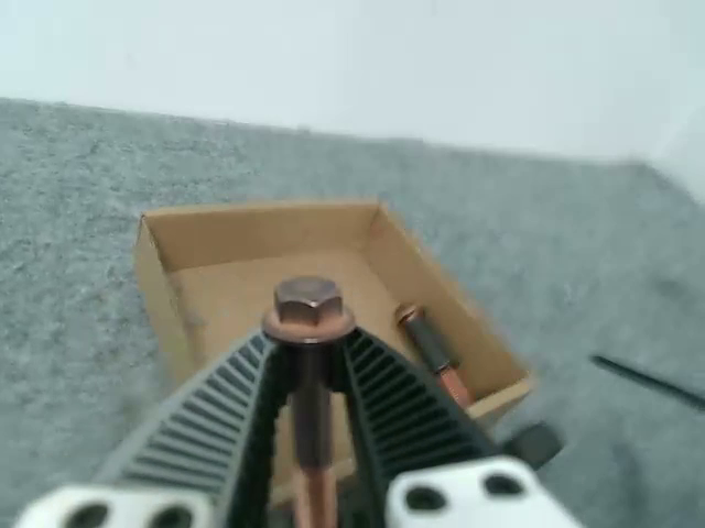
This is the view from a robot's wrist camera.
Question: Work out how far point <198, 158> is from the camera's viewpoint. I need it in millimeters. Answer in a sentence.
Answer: The depth of point <198, 158> is 377 mm.

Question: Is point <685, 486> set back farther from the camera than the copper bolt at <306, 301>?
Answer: yes

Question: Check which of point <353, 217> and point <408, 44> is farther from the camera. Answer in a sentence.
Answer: From the camera's viewpoint, the farther of point <353, 217> and point <408, 44> is point <408, 44>.

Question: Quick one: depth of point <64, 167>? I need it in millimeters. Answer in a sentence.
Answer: The depth of point <64, 167> is 322 mm.

